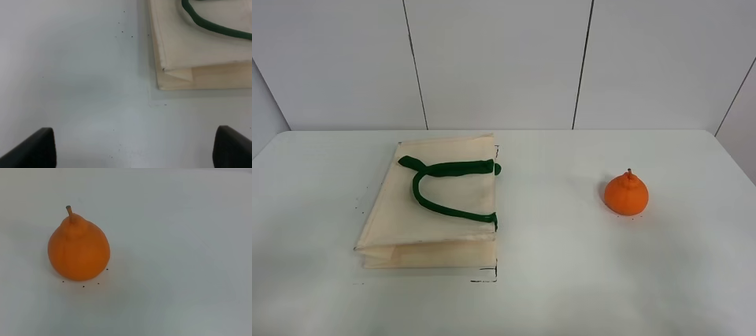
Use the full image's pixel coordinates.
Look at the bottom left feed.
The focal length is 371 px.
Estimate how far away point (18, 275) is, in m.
0.518
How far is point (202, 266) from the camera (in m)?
0.543
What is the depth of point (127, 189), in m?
0.676
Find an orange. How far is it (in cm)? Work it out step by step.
Position in the image: (78, 251)
Edge pixels: (54, 232), (104, 269)
Size in pixels = sqrt((104 - 54)**2 + (269 - 232)**2) = 62 px
Real size ~ 8.2 cm
Distance from the camera = focal length * real size / size in pixels = 371 * 8.2 / 62 = 49.1 cm
